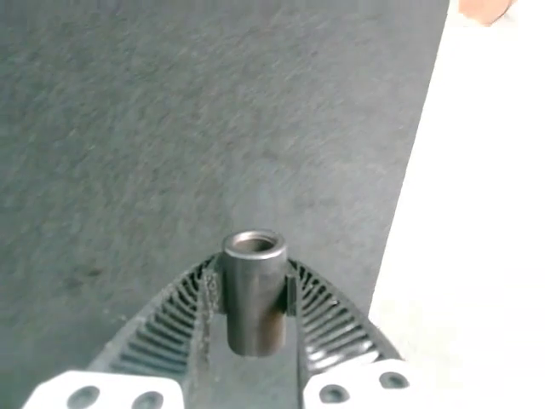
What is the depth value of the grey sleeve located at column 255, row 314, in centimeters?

12.4 cm.

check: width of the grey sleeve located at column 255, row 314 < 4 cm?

Yes.

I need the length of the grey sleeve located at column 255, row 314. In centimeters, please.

4.2 cm.

